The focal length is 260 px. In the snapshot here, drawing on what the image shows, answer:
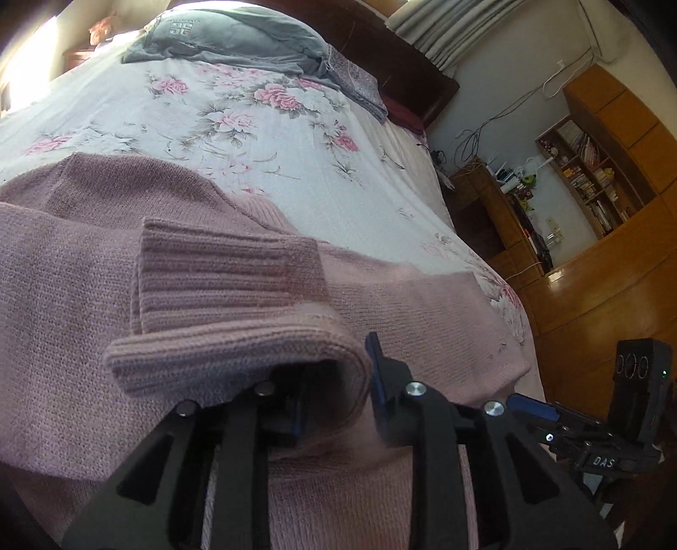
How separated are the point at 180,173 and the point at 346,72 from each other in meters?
1.28

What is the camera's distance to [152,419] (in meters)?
0.07

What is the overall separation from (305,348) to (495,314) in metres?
0.25

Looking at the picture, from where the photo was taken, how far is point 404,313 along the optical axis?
0.20 metres

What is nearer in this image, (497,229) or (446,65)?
(446,65)

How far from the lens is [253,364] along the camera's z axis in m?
0.08

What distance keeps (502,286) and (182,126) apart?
737 mm

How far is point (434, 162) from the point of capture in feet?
5.93

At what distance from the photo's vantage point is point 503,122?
5.213 ft

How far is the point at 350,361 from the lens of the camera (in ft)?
0.29

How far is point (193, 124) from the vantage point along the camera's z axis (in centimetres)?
41.6

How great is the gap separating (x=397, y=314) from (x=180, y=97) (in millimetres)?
667

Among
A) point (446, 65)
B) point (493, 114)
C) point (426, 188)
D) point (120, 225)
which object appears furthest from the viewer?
point (493, 114)

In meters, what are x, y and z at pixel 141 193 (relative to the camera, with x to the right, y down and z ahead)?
(-0.129, -0.055, 0.126)

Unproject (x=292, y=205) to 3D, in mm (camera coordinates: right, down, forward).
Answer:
(-76, -115, 398)

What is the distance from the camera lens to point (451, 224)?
102.5cm

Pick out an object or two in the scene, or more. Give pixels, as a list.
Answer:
- grey pillow (237, 38)
- cabinet (613, 262)
